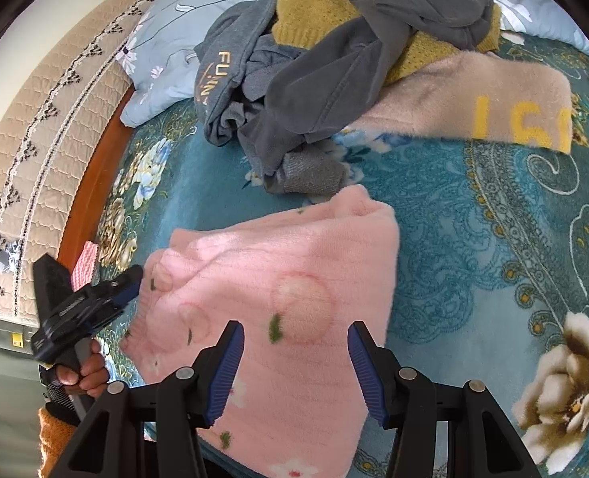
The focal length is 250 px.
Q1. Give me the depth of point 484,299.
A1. 6.0 in

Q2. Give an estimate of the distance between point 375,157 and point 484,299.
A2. 6.9 in

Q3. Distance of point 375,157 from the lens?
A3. 9.6 in

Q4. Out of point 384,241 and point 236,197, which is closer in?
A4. Point 384,241

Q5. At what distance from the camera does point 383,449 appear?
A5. 5.9 in

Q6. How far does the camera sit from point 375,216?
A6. 6.8 in

